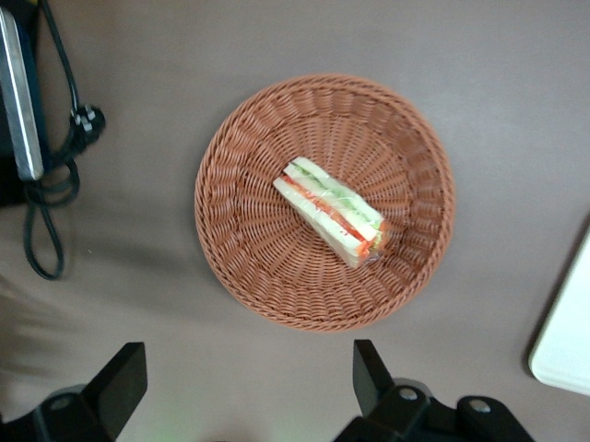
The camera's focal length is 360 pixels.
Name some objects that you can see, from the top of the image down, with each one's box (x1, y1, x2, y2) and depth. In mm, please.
- brown wicker basket: [195, 75, 454, 332], 428 mm
- wrapped sandwich: [274, 157, 389, 268], 338 mm
- white plastic tray: [529, 228, 590, 395], 497 mm

